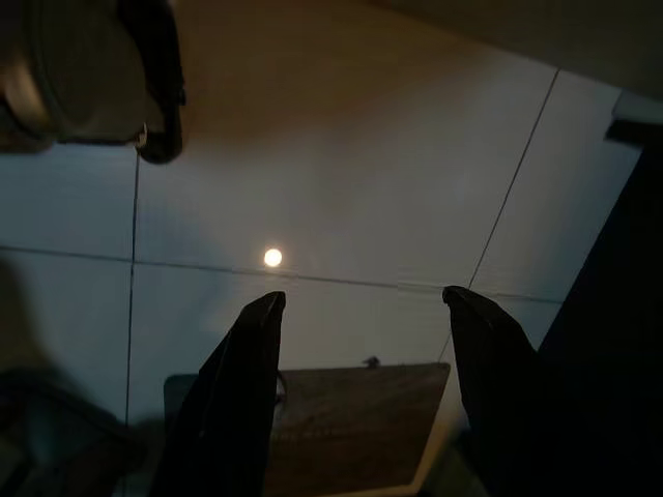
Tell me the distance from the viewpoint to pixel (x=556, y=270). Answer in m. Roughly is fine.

around 0.82 m

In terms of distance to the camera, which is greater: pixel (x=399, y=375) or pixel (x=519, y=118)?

pixel (x=399, y=375)

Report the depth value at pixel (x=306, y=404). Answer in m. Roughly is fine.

around 0.81 m

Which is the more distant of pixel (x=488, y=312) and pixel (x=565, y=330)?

pixel (x=565, y=330)

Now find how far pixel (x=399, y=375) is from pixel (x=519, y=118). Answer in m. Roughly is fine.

around 0.52 m

